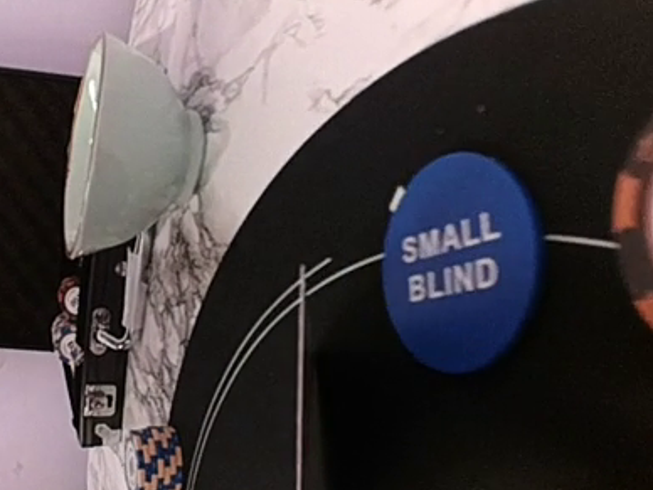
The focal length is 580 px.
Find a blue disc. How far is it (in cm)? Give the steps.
Pixel: (461, 266)
Opposite edges: (462, 154), (462, 372)
Apparent span = 372 - 154 = 218 px
Real span ≈ 4.8 cm
Distance from the camera = focal length × real span / apparent span = 580 × 4.8 / 218 = 12.8 cm
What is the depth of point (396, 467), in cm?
14.0
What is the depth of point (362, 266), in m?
0.160
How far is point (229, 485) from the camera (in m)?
0.234
